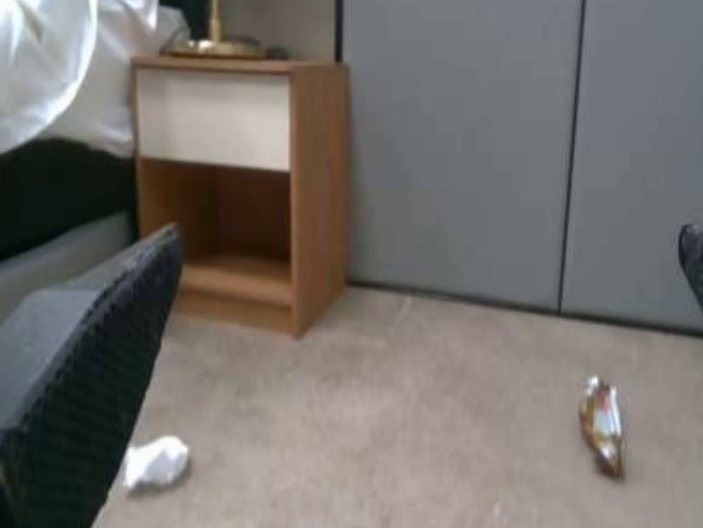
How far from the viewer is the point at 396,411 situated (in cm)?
94.9

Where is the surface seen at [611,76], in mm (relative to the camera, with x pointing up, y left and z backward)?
(292, -542, -1132)

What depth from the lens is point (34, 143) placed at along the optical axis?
98.9 centimetres

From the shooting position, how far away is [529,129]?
121.4 cm

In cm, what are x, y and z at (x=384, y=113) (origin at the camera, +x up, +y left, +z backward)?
(26.6, -8.1, -132.0)

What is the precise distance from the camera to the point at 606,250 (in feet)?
3.96

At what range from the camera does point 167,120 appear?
1166 millimetres

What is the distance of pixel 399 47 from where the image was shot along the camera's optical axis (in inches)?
50.19

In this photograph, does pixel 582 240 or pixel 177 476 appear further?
pixel 582 240

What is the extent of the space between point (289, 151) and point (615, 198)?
2.286 feet

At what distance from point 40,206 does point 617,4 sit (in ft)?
3.73

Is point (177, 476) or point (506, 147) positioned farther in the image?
point (506, 147)

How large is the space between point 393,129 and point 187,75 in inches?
18.42

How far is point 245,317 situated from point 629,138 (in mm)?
873

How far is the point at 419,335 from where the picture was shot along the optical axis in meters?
1.19

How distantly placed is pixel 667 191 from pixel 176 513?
1034mm

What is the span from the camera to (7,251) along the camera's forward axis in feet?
3.17

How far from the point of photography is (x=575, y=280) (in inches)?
49.06

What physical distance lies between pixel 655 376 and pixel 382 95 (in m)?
0.73

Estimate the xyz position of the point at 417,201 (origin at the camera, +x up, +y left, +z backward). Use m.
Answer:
(0.112, -0.159, -1.339)

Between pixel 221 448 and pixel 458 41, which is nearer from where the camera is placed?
pixel 221 448
